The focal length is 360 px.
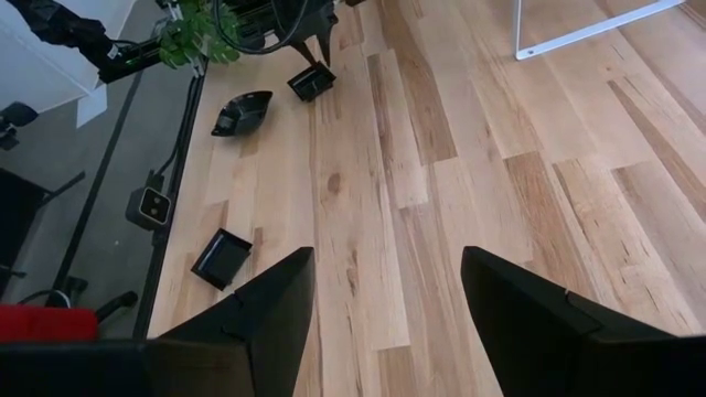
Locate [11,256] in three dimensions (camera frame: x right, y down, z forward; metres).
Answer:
(-1.981, 0.333, 2.012)

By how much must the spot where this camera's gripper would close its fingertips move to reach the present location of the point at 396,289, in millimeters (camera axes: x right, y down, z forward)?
(26, 73, 249)

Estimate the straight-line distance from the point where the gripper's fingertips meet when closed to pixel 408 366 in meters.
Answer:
0.251

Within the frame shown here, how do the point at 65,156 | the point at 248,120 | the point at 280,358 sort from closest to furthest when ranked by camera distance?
the point at 280,358
the point at 248,120
the point at 65,156

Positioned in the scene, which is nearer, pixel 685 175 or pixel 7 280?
pixel 685 175

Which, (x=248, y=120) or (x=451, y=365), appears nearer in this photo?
(x=451, y=365)

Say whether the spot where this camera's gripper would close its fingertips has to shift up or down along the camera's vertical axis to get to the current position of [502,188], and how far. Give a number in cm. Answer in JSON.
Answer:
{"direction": "up", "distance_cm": 2.9}

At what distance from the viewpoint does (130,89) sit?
2632 mm

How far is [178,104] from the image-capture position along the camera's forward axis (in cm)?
231.3

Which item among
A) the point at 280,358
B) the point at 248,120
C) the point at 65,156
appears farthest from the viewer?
the point at 65,156

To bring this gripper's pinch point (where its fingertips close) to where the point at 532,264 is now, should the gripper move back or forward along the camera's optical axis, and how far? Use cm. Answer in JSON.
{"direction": "forward", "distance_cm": 22.0}

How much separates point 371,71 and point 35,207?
262.6cm

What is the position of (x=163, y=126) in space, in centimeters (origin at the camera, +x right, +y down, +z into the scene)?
(-123.4, -45.1, 223.5)

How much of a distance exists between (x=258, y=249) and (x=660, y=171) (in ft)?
1.408

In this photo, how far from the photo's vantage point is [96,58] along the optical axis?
2.506ft

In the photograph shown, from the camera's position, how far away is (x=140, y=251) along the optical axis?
68.45 inches

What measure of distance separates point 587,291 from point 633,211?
0.090 metres

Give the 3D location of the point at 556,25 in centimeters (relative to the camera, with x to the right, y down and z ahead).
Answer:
(25.8, -22.5, 46.4)

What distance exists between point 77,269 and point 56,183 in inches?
33.95

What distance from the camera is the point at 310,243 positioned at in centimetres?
41.8

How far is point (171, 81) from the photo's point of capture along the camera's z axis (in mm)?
2493

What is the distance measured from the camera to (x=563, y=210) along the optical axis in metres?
0.345

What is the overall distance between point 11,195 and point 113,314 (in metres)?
1.203

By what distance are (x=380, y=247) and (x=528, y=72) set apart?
287 millimetres

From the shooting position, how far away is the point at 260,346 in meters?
0.062

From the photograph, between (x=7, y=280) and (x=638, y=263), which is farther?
(x=7, y=280)

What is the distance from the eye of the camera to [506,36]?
19.01 inches
